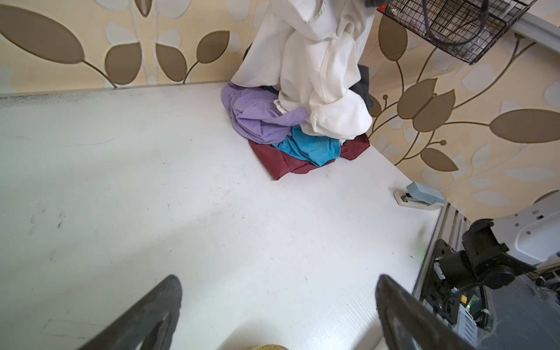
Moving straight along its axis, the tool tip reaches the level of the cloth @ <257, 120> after 15.3 in.
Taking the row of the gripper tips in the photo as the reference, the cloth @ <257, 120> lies above it.
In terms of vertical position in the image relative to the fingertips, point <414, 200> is further up.
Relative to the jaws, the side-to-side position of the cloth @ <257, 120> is 1.7 in left.
